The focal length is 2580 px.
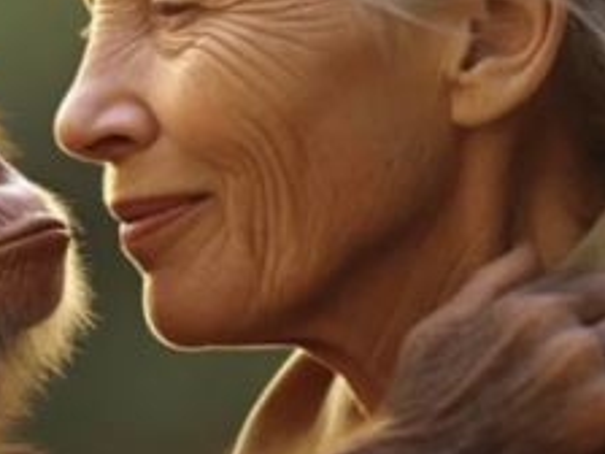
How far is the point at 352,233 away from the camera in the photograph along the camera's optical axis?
2.70 m

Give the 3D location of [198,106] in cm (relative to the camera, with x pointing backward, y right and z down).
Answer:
(-268, -11, -12)

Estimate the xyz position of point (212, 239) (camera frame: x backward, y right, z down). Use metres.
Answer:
(-2.71, -0.09, 0.01)

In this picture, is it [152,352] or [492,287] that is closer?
[492,287]

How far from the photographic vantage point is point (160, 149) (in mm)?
2711

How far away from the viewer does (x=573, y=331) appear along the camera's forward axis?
8.04ft

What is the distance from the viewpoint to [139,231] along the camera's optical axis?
8.96ft

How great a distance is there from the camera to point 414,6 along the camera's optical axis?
8.70 feet

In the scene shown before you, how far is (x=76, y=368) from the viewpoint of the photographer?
1061 cm

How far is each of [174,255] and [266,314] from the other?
0.12m

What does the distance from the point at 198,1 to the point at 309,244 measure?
28 centimetres

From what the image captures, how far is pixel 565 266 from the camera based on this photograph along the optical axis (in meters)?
2.62

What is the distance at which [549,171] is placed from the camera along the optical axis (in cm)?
275

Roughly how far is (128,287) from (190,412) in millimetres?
554

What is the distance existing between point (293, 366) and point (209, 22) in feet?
1.96

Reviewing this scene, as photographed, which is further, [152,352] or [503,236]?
[152,352]

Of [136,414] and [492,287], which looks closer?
[492,287]

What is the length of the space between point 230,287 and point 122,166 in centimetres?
17

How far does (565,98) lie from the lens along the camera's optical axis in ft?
8.97

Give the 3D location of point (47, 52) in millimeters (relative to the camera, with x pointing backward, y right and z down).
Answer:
(-9842, -976, -666)

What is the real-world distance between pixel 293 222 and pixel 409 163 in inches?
5.3
